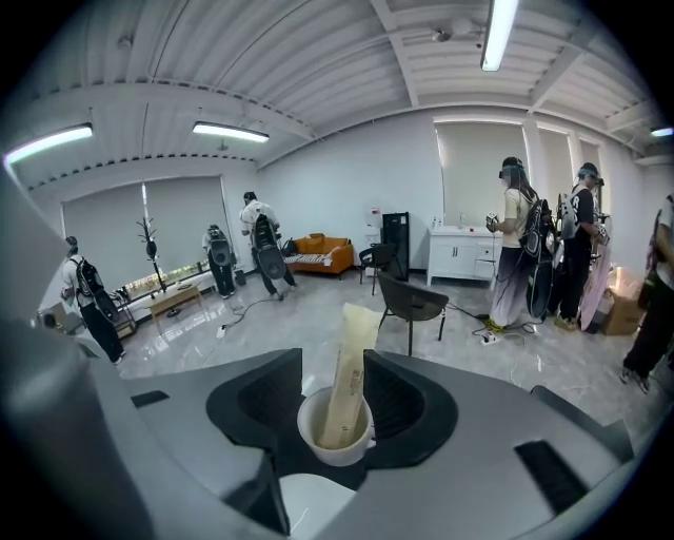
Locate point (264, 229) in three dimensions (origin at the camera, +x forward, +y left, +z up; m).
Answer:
(1.957, 0.907, 0.535)

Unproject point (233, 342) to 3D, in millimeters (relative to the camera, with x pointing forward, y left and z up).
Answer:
(1440, 1068, -763)

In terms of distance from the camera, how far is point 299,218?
3.42 meters

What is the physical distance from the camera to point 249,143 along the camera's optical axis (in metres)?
2.53

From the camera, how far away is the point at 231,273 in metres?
2.63

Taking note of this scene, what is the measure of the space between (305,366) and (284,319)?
77.4 centimetres

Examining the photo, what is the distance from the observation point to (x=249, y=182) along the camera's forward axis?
11.160ft

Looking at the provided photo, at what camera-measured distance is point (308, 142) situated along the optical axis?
263.5 cm

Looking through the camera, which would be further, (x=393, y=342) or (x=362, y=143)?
(x=362, y=143)

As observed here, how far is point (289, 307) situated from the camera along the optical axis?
205.9cm

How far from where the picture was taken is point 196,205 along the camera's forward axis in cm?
260.7

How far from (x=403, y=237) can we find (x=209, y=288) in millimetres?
3843

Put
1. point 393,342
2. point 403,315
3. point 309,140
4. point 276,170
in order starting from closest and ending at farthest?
point 403,315, point 393,342, point 309,140, point 276,170

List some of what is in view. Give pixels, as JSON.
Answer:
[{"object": "white cup", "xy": [335, 456]}]

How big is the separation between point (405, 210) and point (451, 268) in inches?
45.53

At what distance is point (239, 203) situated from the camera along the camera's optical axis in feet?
10.91

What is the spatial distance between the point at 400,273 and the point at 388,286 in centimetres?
152.4
